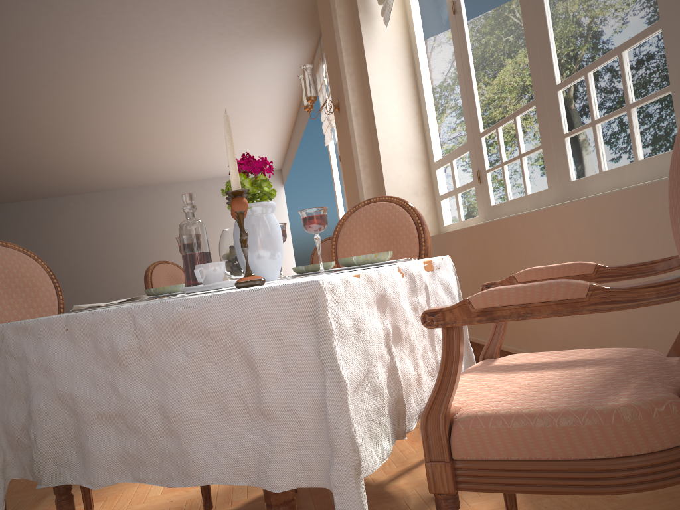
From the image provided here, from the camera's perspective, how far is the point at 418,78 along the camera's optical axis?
4.23 metres

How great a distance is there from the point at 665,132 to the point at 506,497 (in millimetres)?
1307

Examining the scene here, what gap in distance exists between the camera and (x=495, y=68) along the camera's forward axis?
305 centimetres

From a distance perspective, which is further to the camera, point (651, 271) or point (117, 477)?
point (651, 271)

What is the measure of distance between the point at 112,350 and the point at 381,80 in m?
3.60

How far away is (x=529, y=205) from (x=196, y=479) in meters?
2.34

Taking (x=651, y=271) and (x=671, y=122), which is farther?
(x=671, y=122)

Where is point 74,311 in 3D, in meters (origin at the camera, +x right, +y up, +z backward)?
(-7.96, -1.47, -17.66)

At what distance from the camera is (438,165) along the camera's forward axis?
160 inches

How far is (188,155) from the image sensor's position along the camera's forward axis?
14723 millimetres

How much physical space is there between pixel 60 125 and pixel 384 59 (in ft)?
28.1

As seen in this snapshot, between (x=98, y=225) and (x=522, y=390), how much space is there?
18501 millimetres

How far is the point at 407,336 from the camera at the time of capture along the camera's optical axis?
3.71 ft

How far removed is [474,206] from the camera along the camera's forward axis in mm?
3581

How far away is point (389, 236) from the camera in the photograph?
7.01 feet

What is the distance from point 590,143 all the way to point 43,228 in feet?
59.6

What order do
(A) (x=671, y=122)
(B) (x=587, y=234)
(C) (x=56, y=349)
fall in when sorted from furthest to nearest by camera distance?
(B) (x=587, y=234) > (A) (x=671, y=122) > (C) (x=56, y=349)

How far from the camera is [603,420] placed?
0.85 meters

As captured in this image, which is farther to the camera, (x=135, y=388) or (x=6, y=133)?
(x=6, y=133)

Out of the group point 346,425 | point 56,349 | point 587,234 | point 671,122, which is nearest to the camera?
point 346,425

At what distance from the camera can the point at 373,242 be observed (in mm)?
2169

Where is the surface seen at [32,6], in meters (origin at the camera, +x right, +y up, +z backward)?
(-3.36, 2.80, -6.44)

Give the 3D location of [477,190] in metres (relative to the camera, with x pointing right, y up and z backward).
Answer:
(0.81, 0.43, -3.48)
